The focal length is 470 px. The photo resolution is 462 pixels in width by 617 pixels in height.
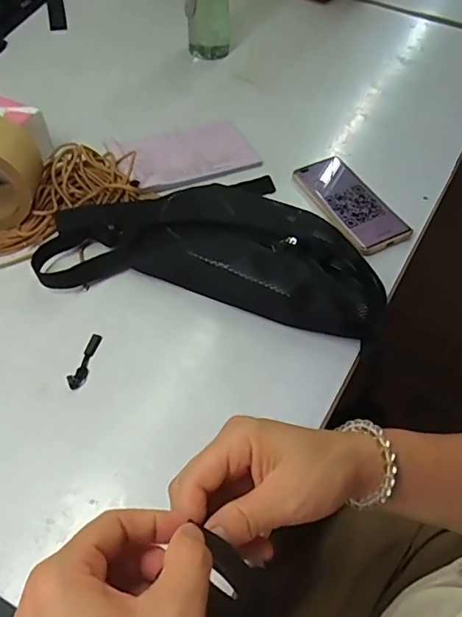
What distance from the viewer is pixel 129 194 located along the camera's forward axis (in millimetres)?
571

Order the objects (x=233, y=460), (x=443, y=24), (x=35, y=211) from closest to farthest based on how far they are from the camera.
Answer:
(x=233, y=460), (x=35, y=211), (x=443, y=24)

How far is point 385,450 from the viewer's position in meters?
0.297

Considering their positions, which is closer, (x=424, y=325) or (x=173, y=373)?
(x=173, y=373)

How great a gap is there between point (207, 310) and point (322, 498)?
0.277 m

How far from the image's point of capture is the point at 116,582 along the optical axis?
234mm

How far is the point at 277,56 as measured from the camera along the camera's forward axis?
109.6 centimetres

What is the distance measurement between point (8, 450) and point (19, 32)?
756 millimetres

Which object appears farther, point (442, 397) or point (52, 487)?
point (442, 397)

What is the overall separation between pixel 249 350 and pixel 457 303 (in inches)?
63.54

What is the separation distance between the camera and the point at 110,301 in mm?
507

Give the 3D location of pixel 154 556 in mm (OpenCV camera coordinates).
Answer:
(-39, 127, 242)

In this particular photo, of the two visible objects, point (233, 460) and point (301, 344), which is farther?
point (301, 344)

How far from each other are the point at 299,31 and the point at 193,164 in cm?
61.8

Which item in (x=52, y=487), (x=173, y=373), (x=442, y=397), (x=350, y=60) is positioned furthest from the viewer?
(x=442, y=397)

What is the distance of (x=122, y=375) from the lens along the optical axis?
46.4 centimetres

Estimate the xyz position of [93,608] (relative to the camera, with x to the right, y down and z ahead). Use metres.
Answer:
(-0.053, 0.116, 0.183)

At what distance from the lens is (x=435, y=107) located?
39.62 inches

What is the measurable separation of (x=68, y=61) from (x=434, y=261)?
57.37 inches

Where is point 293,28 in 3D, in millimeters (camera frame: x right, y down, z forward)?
(139, -617, 1046)

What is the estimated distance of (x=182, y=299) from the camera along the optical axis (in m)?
0.512

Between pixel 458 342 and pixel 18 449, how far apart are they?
1.812m

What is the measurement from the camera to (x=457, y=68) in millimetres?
919
